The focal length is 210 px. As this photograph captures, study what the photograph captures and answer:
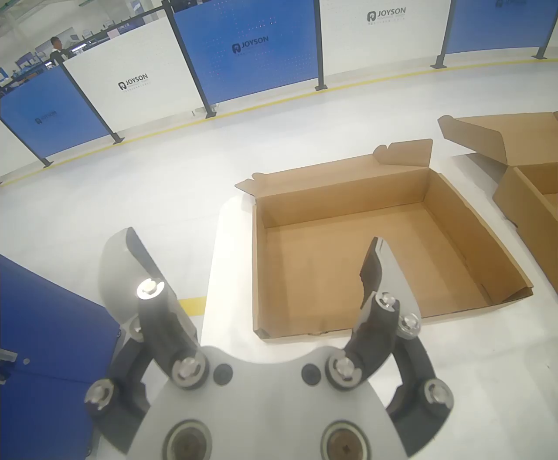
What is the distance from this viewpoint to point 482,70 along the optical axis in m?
2.21

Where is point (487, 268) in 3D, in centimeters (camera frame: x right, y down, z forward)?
(28.7, 5.1, 25.7)

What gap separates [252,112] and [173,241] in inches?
77.42

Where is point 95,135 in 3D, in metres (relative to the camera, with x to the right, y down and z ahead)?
(-2.571, -1.399, 2.913)

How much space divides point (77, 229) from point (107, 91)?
1874mm

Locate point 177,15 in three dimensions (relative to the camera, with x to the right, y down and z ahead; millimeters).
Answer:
(-969, -2225, 1987)

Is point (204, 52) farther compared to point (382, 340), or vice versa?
point (204, 52)

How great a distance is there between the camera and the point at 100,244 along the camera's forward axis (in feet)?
5.47

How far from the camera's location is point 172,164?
2207 mm

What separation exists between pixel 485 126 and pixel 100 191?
293.6cm

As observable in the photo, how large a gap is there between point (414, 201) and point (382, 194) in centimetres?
6.7

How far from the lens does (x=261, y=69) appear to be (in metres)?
2.46

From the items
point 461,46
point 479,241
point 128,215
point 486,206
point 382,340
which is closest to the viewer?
point 382,340

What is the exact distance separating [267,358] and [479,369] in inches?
10.01

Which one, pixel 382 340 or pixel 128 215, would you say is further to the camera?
pixel 128 215

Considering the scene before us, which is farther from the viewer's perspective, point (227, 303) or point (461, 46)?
point (461, 46)

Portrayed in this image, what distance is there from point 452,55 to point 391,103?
4.699 ft

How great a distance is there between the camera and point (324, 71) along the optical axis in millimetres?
2545

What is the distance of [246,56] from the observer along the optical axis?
234.5cm

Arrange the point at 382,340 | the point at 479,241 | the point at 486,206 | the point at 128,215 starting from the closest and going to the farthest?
1. the point at 382,340
2. the point at 479,241
3. the point at 486,206
4. the point at 128,215

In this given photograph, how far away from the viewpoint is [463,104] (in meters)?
1.83

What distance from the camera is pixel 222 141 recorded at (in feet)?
7.49

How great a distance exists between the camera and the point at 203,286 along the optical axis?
1.25 metres
